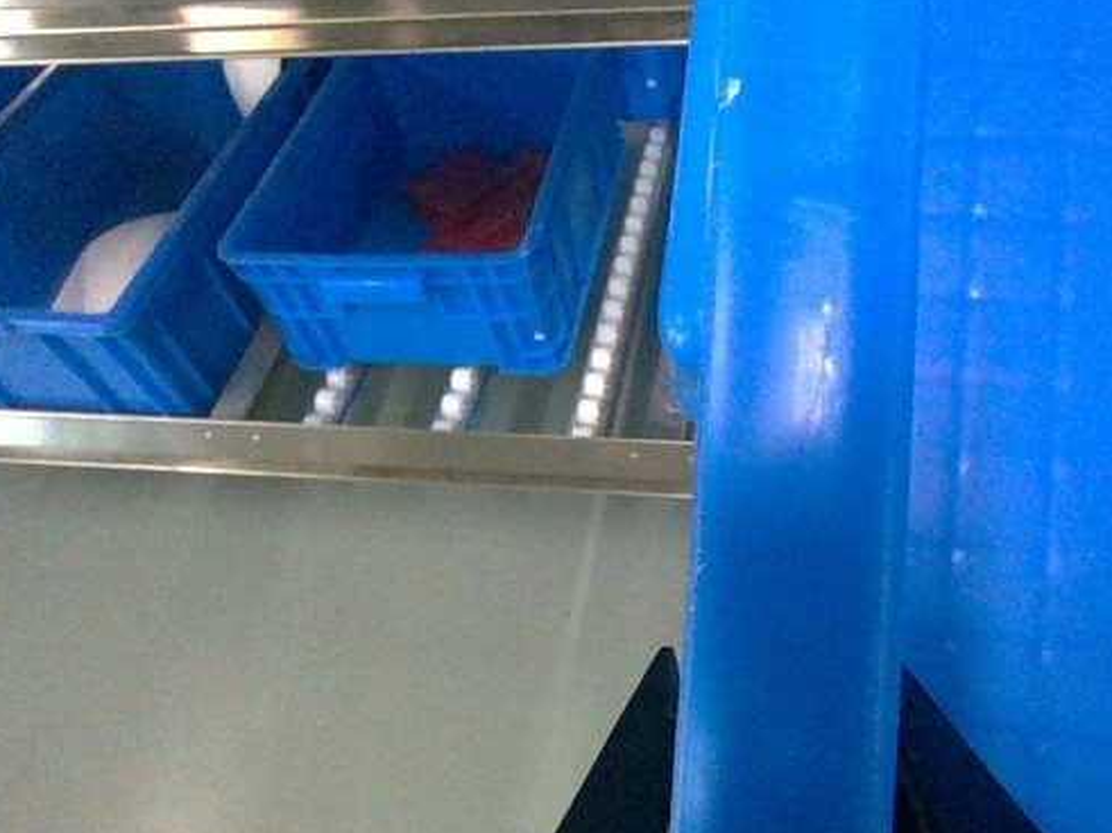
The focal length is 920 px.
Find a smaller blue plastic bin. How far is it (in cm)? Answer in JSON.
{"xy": [356, 293], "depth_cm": 87.3}
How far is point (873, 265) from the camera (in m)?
0.071
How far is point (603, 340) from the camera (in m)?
0.970
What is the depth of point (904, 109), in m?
0.072
